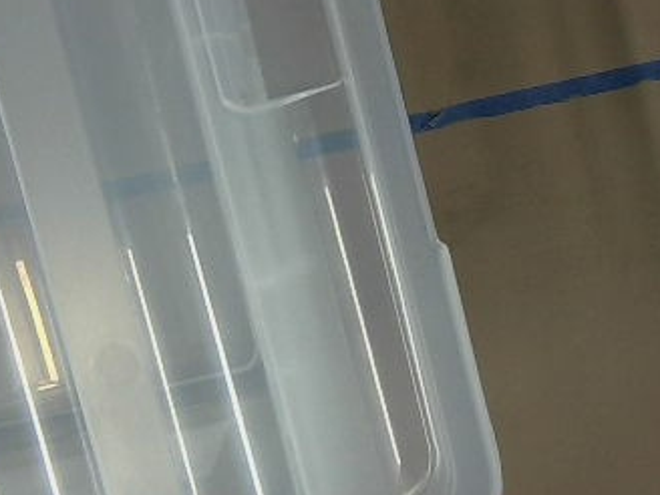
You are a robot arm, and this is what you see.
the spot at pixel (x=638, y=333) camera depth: 467 millimetres
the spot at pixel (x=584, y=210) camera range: 461 millimetres
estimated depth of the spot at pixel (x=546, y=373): 473 millimetres
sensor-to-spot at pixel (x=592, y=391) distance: 472 millimetres
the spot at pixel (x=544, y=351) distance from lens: 471 millimetres
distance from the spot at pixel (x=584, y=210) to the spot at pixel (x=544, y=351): 74 millimetres
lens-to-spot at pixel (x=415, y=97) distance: 460 millimetres
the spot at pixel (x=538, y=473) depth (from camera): 479 millimetres
